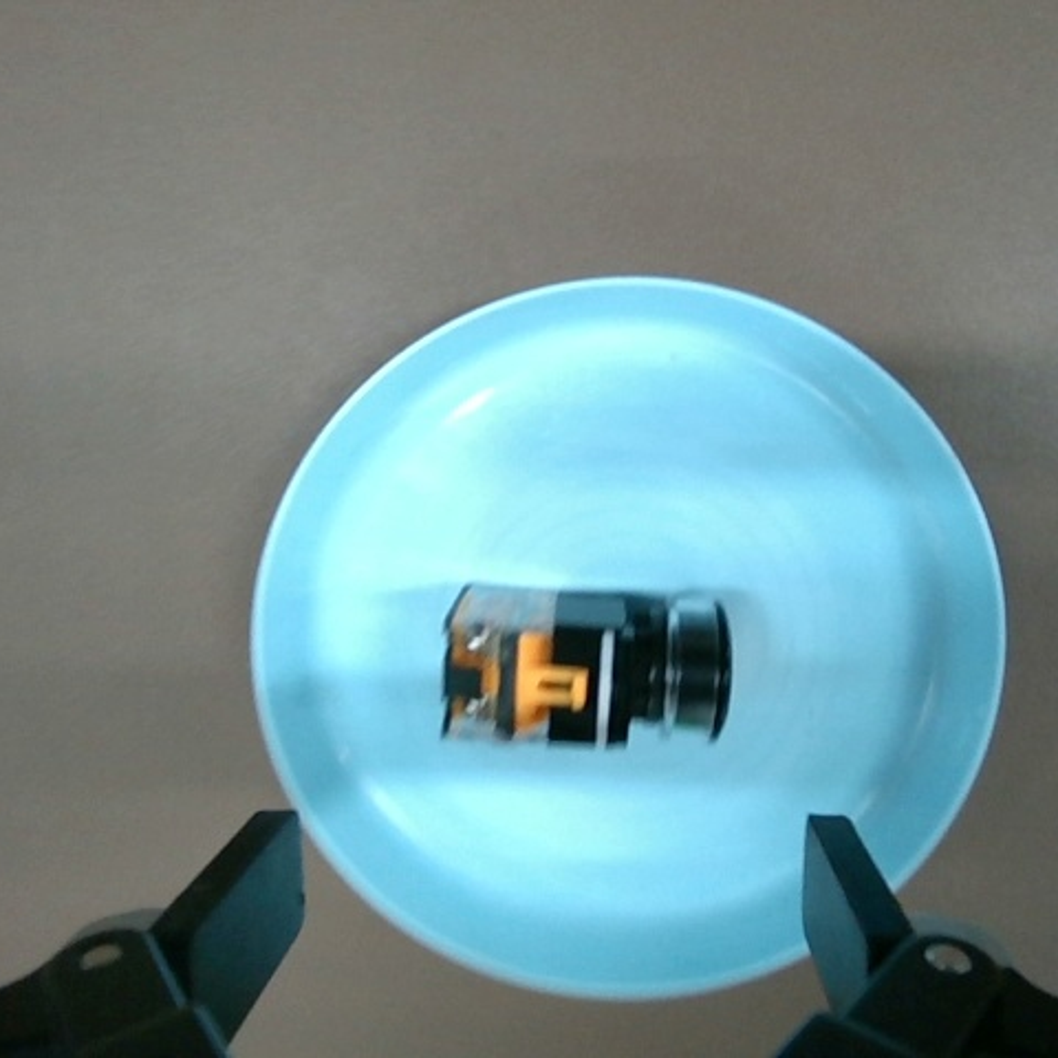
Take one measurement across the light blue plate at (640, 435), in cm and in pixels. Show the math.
Actual size ≈ 18.6 cm
Edge pixels: (326, 855), (926, 417)
Size in pixels = sqrt((926 - 326)^2 + (855 - 417)^2) = 743 px
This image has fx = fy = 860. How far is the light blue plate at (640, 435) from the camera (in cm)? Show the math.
Depth = focal length * actual size / size in pixels = 860 * 18.6 / 743 = 21.5 cm
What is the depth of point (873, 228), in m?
0.211
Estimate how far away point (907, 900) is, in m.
0.246
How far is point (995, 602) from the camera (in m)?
0.208
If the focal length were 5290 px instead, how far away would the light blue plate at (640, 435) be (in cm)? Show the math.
Depth = focal length * actual size / size in pixels = 5290 * 18.6 / 743 = 132.4 cm
